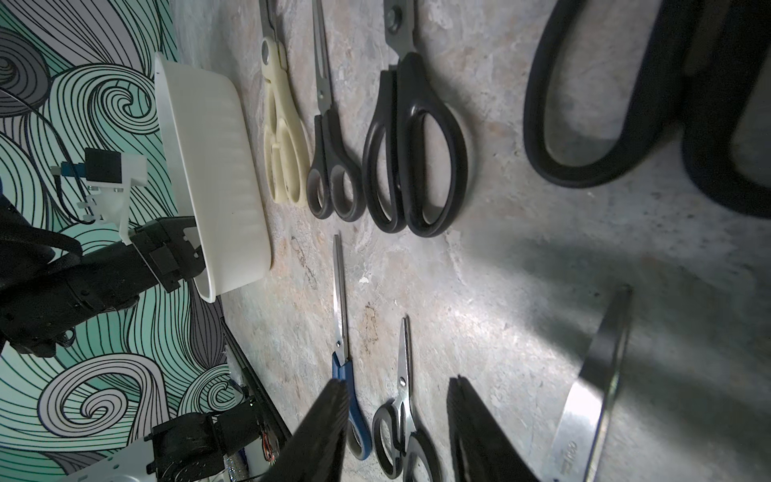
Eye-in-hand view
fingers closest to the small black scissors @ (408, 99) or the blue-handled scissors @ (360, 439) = the small black scissors
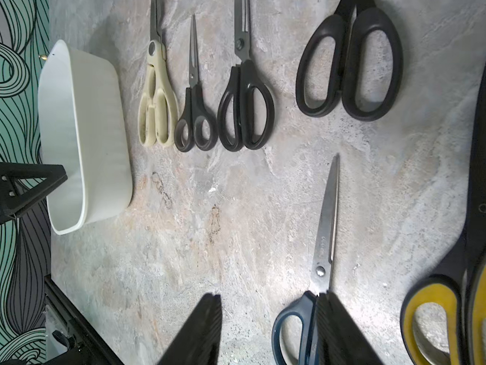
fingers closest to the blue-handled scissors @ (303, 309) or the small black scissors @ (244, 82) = the blue-handled scissors
